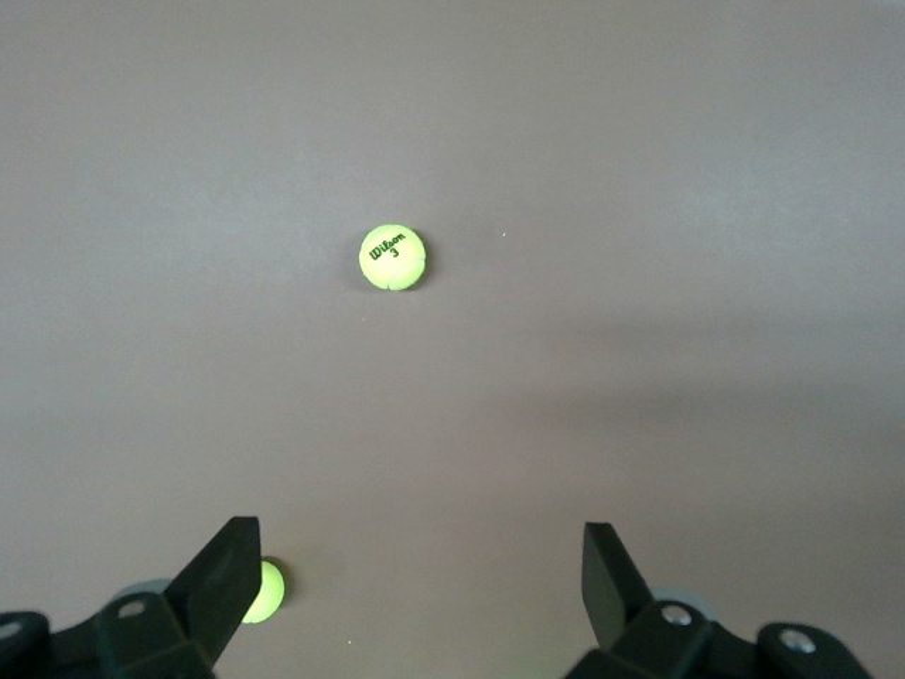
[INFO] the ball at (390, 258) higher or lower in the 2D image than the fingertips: higher
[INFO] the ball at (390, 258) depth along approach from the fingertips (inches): 16
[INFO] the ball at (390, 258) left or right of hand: left
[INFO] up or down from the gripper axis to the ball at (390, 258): up
